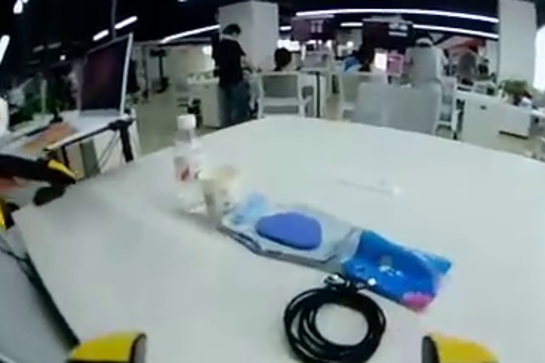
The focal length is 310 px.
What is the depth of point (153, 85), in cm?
547.3
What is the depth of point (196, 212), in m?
0.576
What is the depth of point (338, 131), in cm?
111.1
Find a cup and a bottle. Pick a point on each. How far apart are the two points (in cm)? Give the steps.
Cup: pixel (221, 187), depth: about 50.2 cm
Bottle: pixel (187, 150), depth: about 52.1 cm
Gap in the image plane: about 9.4 cm
Depth gap = 52.1 - 50.2 = 1.9 cm
Total distance = sqrt(gap in the image plane^2 + depth gap^2) = sqrt(9.4^2 + 1.9^2) = 9.6 cm
